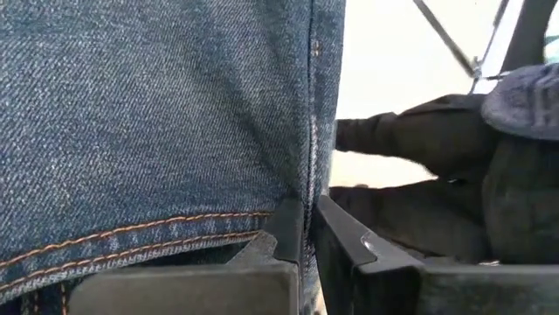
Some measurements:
- How distant is pixel 331,273 from pixel 314,203? [m]
- Approximately 0.026 m.
- Given 0.05 m, is pixel 315,223 nearer the camera than that?
- Nope
- I need to know: is pixel 420,273 nearer the camera than pixel 314,203 is?
- Yep
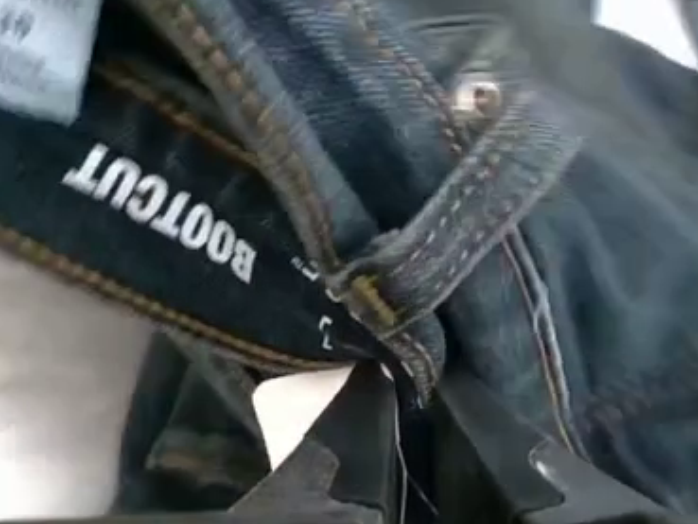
- How distant is pixel 12,309 from pixel 265,502? [m]
- Approximately 0.151 m.
- Given 0.1 m, is pixel 475,424 nearer the camera than that?
- Yep
- I need to know: is pixel 53,489 nearer the camera than pixel 473,456 is?
- Nope
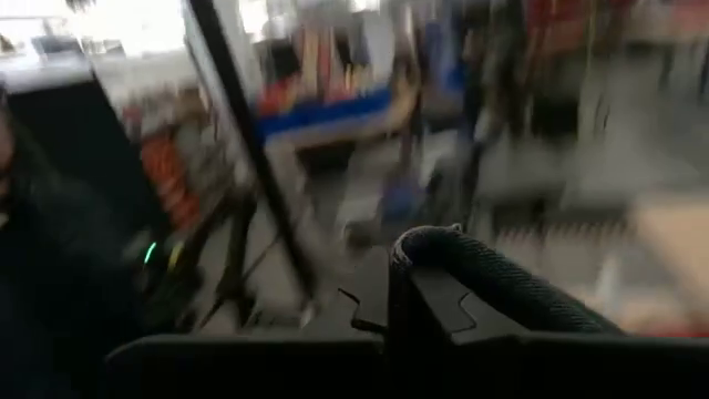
- How distant is pixel 384,284 from pixel 505,319? [m]
- Approximately 0.025 m.
- Given 0.1 m, is pixel 438,289 nearer the camera than that?
- Yep
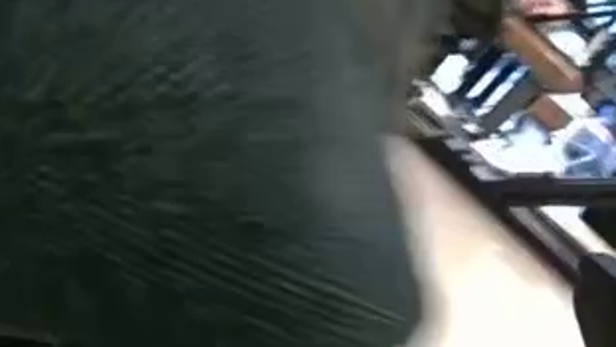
- How distant is pixel 597,262 from pixel 553,254? [m]
- Approximately 0.528 m.
- Given 0.42 m, is pixel 553,254 nearer the camera than that?
- Nope
